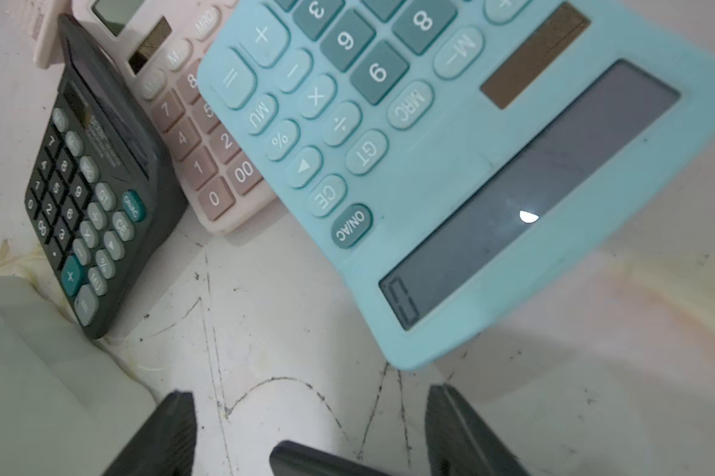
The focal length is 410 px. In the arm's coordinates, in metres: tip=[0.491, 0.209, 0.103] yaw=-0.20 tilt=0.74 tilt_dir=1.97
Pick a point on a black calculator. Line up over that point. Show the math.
Black calculator: pixel (103, 197)
Going straight down, the gripper lands at: (374, 357)
Error right in the picture ≈ -0.157 m
Error up in the picture ≈ 0.057 m
Picture right, in the arm's axes = (cos(yaw), sin(yaw)) = (cos(-0.20), sin(-0.20)) = (0.980, -0.199)
Picture up, in the arm's axes = (-sin(yaw), cos(yaw)) = (0.199, 0.980)
Move = error right × picture right + error up × picture up = -0.157 × (0.980, -0.199) + 0.057 × (0.199, 0.980) = (-0.143, 0.087) m
Goal = tip + move = (0.491, 0.209) + (-0.143, 0.087) = (0.348, 0.296) m
Distance to move = √((-0.143)² + 0.087²) = 0.167 m
Lined up before moving (within 0.02 m)? 0.167 ≥ 0.02, so no
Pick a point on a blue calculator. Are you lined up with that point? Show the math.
Blue calculator: pixel (460, 111)
Going straight down, the gripper lands at: (374, 357)
Error right in the picture ≈ 0.030 m
Error up in the picture ≈ 0.075 m
Picture right, in the arm's axes = (cos(yaw), sin(yaw)) = (cos(-0.20), sin(-0.20)) = (0.980, -0.199)
Picture up, in the arm's axes = (-sin(yaw), cos(yaw)) = (0.199, 0.980)
Move = error right × picture right + error up × picture up = 0.030 × (0.980, -0.199) + 0.075 × (0.199, 0.980) = (0.044, 0.068) m
Goal = tip + move = (0.491, 0.209) + (0.044, 0.068) = (0.535, 0.277) m
Distance to move = √(0.044² + 0.068²) = 0.081 m
Lined up (within 0.02 m)? 0.081 ≥ 0.02, so no
